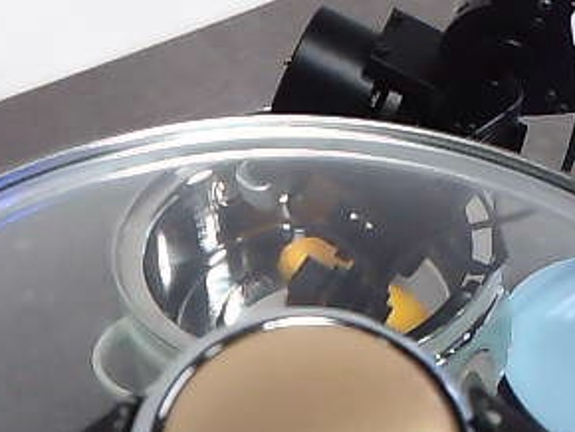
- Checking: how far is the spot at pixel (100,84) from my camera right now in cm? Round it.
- 93 centimeters.
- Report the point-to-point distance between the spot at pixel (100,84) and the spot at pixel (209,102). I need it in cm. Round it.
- 13 centimeters.
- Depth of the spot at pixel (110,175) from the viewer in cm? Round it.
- 19 centimeters.
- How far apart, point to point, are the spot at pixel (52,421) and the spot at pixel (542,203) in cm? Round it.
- 11 centimeters.
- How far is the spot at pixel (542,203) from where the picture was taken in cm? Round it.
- 20 centimeters.
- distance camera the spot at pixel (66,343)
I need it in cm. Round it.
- 19 centimeters.
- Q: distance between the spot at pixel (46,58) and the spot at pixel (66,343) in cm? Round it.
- 79 centimeters.
